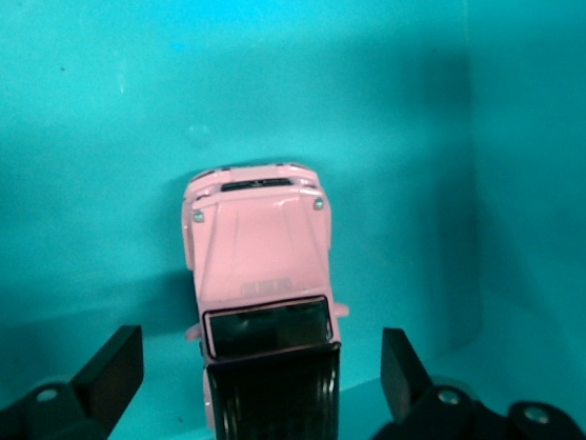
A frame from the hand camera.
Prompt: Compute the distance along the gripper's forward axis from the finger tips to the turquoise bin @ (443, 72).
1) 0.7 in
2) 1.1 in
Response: 1

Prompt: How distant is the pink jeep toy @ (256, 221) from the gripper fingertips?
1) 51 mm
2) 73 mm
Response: 1

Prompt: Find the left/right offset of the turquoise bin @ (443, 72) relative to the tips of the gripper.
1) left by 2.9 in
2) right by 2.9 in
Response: 2

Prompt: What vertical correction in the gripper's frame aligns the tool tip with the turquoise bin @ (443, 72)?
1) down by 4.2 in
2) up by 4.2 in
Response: 2

